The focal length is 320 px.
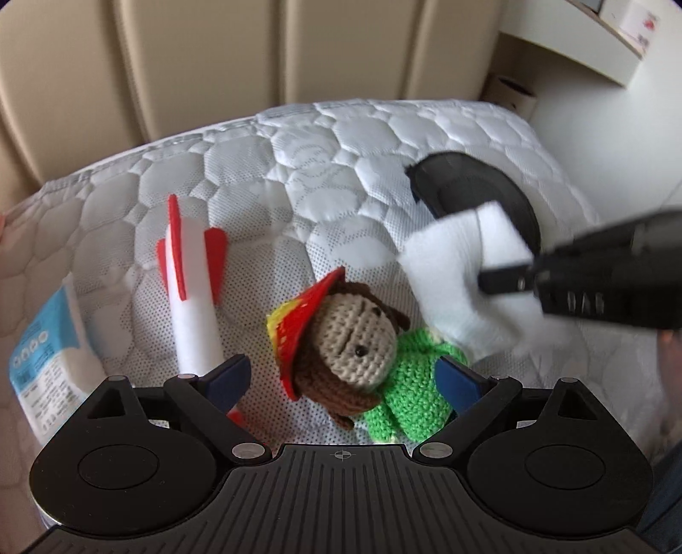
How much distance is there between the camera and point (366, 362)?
0.151m

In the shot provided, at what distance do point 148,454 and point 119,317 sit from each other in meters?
0.187

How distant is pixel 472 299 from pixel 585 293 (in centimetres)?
7.4

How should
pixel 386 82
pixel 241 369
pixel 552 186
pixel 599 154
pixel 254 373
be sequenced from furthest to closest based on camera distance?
pixel 599 154 → pixel 386 82 → pixel 552 186 → pixel 254 373 → pixel 241 369

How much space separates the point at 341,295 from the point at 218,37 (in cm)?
31.6

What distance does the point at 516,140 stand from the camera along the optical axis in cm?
37.2

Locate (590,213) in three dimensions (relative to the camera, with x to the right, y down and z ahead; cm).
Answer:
(31.8, -9.0, 31.6)

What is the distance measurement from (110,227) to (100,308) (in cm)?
8.4

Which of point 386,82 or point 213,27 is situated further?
point 386,82

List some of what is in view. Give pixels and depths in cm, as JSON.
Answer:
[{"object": "quilted mattress", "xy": [264, 170], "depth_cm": 28.1}, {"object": "crochet doll", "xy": [362, 345], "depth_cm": 15.2}]

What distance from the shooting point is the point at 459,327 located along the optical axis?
0.583 feet

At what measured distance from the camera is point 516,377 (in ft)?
0.671

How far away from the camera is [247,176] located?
275 millimetres

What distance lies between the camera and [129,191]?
9.98 inches

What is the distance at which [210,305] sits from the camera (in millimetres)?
183

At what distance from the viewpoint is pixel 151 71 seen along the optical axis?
0.803 ft

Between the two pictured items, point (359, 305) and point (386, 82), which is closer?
point (359, 305)

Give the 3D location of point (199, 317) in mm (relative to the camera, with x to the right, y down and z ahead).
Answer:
(-85, 20, 174)
